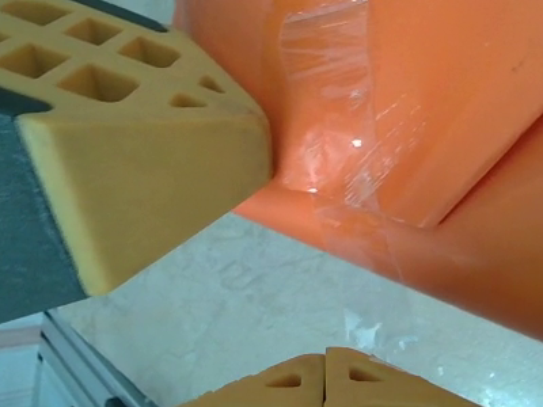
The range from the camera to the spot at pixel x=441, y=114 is 7.8 centimeters.
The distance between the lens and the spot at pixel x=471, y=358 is 23.8 centimeters.
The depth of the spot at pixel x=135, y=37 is 10.9 centimeters.
